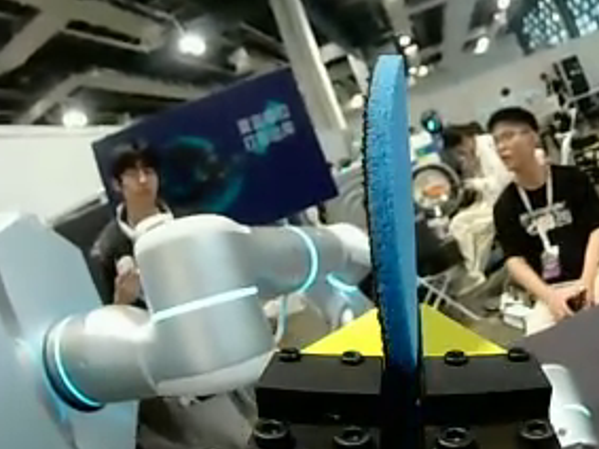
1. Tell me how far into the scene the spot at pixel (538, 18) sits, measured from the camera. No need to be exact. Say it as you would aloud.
six hundred five centimetres
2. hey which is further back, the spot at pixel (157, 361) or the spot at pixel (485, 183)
the spot at pixel (485, 183)
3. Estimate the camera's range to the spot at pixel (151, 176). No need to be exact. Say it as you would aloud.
one hundred sixty-two centimetres
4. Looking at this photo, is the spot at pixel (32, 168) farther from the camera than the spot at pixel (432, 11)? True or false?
false
